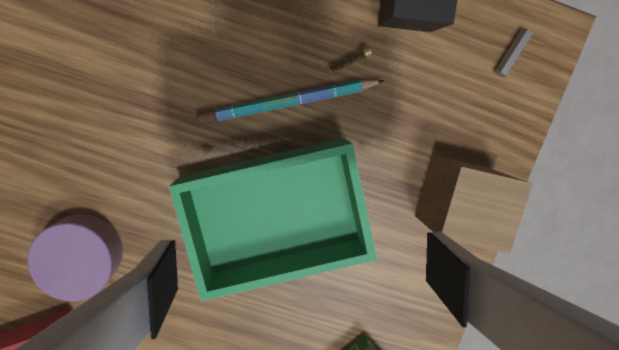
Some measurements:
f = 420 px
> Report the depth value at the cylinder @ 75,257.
0.250 metres.
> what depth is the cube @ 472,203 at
0.243 metres.
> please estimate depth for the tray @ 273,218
0.275 metres.
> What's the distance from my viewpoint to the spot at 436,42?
0.265 metres.
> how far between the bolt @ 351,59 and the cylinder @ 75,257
0.209 metres.
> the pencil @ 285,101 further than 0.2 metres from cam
Yes.
